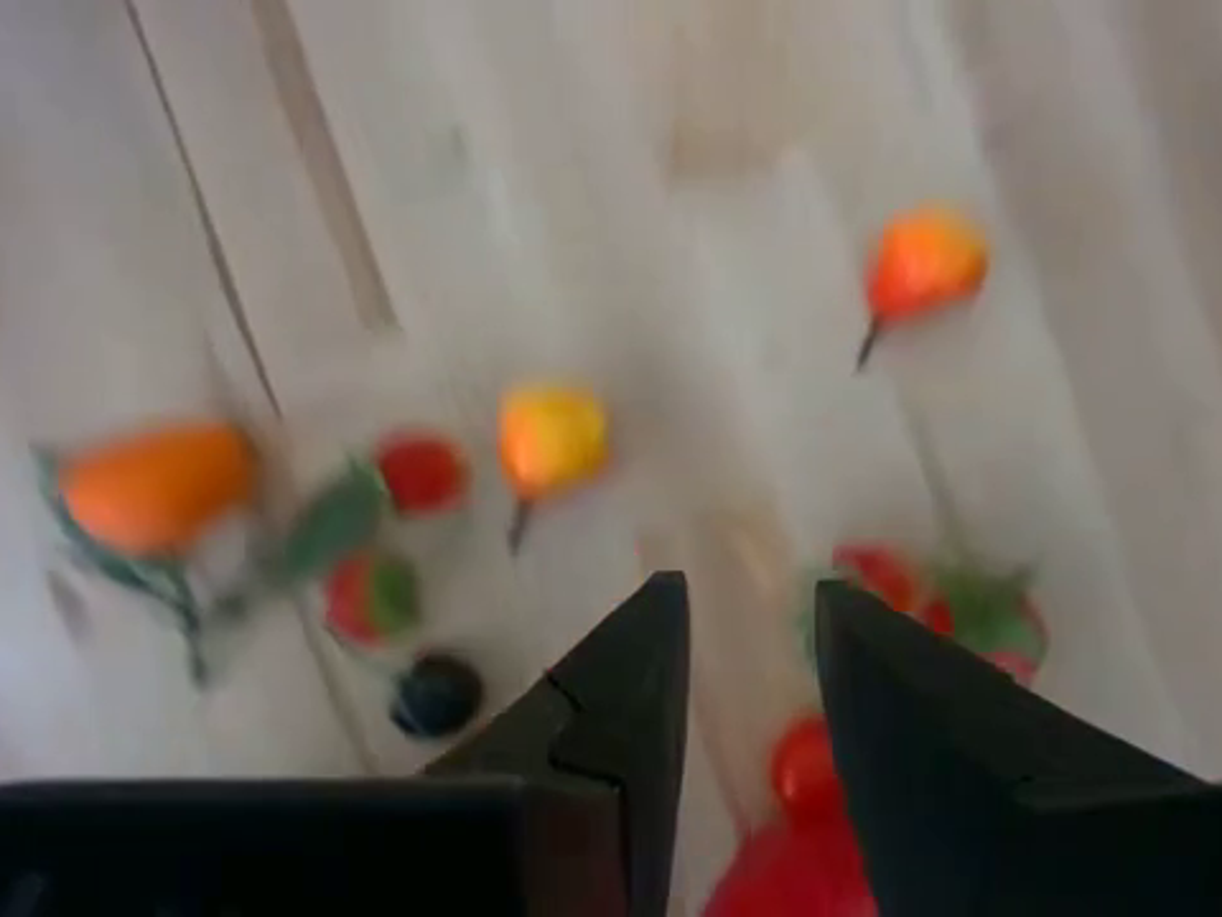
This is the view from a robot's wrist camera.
1. Which side of the orange seen at (151, 485), left or right from the camera's view, is nearer to the small strawberry seen at (372, 587) for a hand to reach in?
right
2. To drag the small strawberry seen at (372, 587) away from the orange seen at (151, 485), should I pull it leftward in the picture?
no
